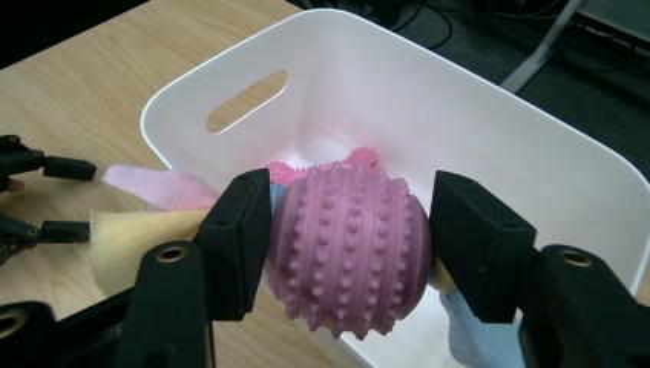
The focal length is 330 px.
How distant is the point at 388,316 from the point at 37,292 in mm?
333

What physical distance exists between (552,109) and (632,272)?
1.450 m

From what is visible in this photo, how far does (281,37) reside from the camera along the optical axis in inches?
10.04

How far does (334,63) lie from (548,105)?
1.395 metres

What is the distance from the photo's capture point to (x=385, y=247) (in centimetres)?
9.1

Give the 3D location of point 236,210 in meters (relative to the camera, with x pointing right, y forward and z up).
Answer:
(-0.020, 0.077, -0.006)

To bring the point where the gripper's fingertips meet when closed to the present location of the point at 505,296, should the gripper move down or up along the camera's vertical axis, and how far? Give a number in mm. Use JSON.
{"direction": "down", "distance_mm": 19}

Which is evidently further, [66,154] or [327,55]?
[66,154]

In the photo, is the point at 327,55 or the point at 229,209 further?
the point at 327,55

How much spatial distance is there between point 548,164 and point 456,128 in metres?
0.066

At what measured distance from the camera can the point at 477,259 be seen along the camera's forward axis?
78 millimetres

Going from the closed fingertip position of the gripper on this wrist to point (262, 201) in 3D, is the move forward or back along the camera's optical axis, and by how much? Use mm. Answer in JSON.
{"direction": "back", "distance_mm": 19}

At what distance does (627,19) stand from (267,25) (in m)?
1.360

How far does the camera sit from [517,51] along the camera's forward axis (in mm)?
1517

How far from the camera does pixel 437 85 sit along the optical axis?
244 mm

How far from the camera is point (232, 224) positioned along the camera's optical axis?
0.072 m

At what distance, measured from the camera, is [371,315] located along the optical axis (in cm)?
9.1

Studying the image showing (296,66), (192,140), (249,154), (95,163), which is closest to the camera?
(192,140)

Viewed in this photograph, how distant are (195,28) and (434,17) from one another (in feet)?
4.919

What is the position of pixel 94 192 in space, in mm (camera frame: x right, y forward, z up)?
(-236, 339, -9)

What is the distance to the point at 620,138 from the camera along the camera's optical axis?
124.9cm

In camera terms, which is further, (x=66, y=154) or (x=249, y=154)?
(x=66, y=154)

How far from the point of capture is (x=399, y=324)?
0.892 feet

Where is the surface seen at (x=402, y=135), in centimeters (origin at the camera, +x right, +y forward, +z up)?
(7.0, 29.9, 4.3)

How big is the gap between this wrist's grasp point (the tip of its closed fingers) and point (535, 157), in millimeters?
171

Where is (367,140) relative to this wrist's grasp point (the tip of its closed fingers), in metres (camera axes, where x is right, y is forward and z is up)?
(0.034, 0.221, 0.050)

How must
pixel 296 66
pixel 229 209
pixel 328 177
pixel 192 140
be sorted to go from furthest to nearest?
pixel 296 66 > pixel 192 140 > pixel 328 177 > pixel 229 209
